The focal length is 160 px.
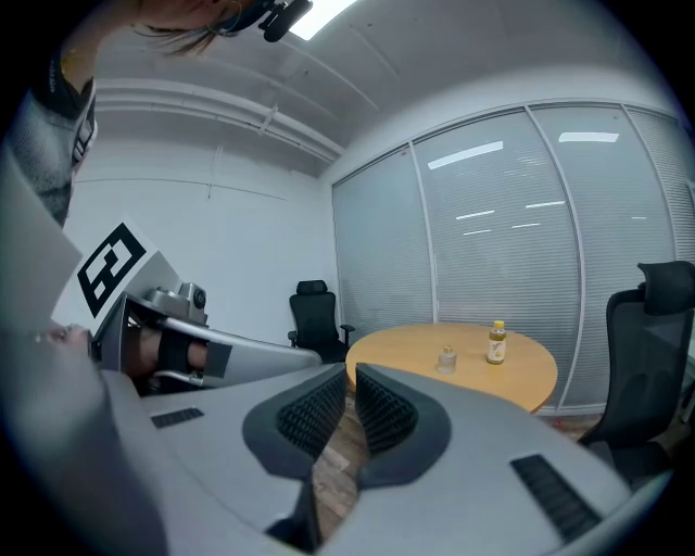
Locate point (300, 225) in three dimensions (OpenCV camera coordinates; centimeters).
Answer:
(-60.1, -68.0, 184.8)

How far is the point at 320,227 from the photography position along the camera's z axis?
2042mm

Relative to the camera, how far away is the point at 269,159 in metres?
1.567

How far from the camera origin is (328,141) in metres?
1.559

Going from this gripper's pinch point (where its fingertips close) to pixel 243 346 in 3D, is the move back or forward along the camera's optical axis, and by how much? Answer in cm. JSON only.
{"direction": "back", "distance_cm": 2.2}

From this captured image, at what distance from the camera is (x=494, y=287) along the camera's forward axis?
36.33 inches

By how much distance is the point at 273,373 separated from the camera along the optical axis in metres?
0.092

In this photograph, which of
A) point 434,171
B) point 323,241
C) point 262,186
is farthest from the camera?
point 323,241

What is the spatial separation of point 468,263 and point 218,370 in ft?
4.428

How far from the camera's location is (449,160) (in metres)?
1.030

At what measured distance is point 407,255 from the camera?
1352 millimetres

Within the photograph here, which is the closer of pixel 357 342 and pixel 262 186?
pixel 357 342

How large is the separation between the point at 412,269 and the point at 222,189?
195.1 cm

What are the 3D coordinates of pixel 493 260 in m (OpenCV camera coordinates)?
(0.979, -0.155, 0.918)

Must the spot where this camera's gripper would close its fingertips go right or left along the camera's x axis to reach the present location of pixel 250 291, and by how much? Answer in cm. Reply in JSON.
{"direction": "left", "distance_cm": 97.1}

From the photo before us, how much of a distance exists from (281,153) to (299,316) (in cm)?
201.6

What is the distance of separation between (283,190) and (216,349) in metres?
2.098

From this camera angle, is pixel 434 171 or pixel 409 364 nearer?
pixel 409 364

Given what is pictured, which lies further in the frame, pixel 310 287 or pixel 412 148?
pixel 310 287

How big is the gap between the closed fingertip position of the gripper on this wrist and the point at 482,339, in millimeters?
990

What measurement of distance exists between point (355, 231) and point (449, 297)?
111.0 cm

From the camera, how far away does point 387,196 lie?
1.433m

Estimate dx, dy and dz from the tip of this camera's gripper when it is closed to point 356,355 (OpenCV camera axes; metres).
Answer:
(0.035, 0.304, 0.658)

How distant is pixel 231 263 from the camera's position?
133.8 centimetres

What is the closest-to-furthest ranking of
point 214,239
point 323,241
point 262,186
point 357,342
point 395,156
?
point 357,342 < point 214,239 < point 395,156 < point 262,186 < point 323,241

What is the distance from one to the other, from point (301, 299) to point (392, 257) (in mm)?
1044

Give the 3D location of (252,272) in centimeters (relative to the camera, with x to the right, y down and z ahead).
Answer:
(-96.5, -10.3, 147.2)
